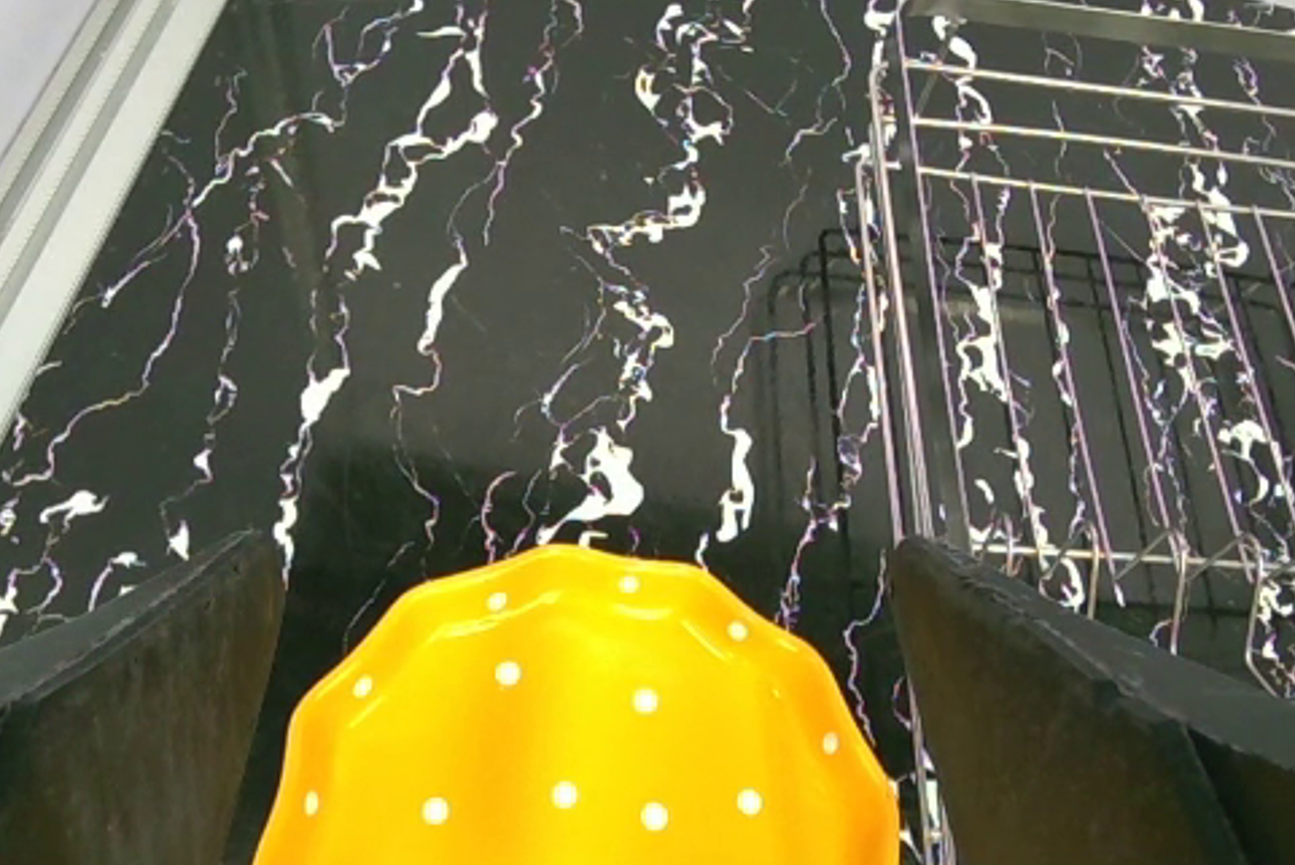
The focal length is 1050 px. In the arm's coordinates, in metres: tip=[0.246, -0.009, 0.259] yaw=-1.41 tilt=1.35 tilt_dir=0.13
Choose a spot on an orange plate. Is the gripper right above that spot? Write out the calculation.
Orange plate: pixel (582, 825)
Where the gripper would land: (512, 795)
Offset right in the picture ≈ 0.023 m
Offset up in the picture ≈ -0.009 m
Picture right, in the arm's axes = (cos(yaw), sin(yaw)) = (cos(-1.41), sin(-1.41)) = (0.160, -0.987)
Picture up, in the arm's axes = (-sin(yaw), cos(yaw)) = (0.987, 0.160)
Move = offset right * picture right + offset up * picture up = 0.023 * (0.160, -0.987) + (-0.009) * (0.987, 0.160) = (-0.005, -0.024) m
Goal = tip + move = (0.246, -0.009) + (-0.005, -0.024) = (0.241, -0.033) m
Distance to move = sqrt((-0.005)^2 + (-0.024)^2) = 0.025 m
Lined up (within 0.02 m)? 0.025 >= 0.02, so no
